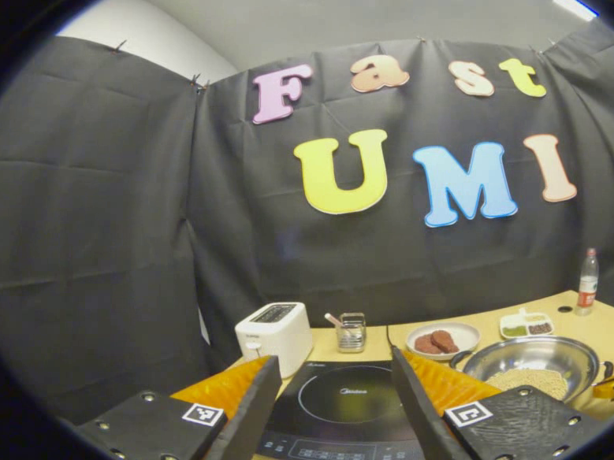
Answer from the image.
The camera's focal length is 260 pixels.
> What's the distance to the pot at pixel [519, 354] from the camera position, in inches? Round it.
13 inches
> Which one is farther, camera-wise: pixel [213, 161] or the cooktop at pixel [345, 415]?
pixel [213, 161]
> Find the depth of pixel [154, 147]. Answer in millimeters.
886 millimeters
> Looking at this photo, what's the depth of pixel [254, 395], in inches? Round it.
4 inches
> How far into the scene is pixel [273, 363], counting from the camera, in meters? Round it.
0.14 meters
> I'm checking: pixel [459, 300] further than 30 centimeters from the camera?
yes
